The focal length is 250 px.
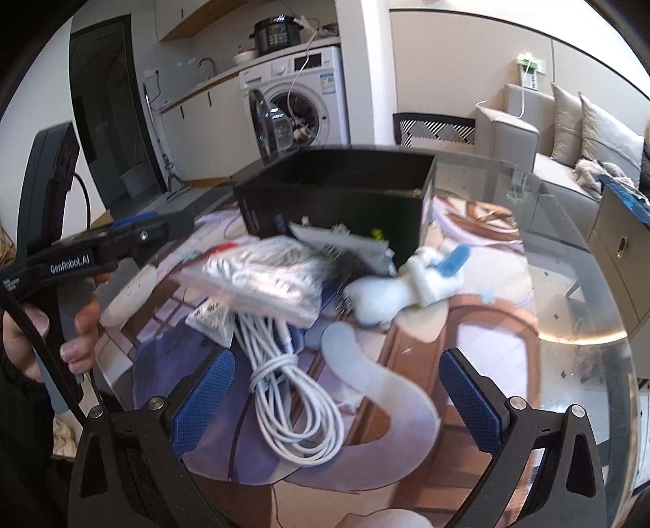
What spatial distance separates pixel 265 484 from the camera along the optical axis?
10.0 centimetres

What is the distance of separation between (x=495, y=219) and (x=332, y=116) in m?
1.080

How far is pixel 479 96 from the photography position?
1007 mm

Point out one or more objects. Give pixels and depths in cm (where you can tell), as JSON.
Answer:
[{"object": "black box", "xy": [336, 202], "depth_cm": 18.2}, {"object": "printed mat", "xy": [487, 353], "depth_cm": 14.3}, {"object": "coiled white cable", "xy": [294, 399]}]

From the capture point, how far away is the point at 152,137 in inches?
58.43

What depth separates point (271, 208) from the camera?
0.704 feet

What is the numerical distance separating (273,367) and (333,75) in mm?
1236

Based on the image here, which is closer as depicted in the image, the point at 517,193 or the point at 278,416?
the point at 278,416

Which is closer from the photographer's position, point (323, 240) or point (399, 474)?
point (399, 474)

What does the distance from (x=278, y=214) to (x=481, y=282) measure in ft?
0.622

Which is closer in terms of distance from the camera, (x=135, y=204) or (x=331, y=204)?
(x=331, y=204)

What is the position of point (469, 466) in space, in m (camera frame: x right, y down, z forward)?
(0.072, 0.101, 0.093)

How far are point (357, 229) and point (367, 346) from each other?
89mm

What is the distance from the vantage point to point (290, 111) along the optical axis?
3.508ft

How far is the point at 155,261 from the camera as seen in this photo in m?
0.281

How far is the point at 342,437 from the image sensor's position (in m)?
0.114

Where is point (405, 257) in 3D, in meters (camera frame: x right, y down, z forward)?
(0.053, -0.019, 0.190)

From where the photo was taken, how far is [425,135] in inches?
53.19
